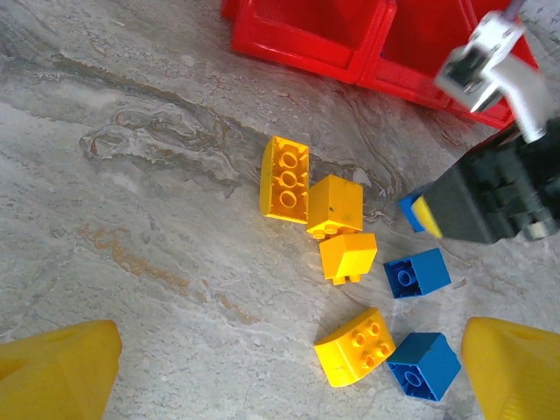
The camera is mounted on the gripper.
If a person described the blue lego located at [424, 365] as being to the left of the orange lego located at [335, 197] here, did they make an error?

Yes

If someone pokes the right side of the blue lego located at [424, 365] from the camera's perspective, does it slide farther or closer with respect to the orange lego located at [335, 197]?

Closer

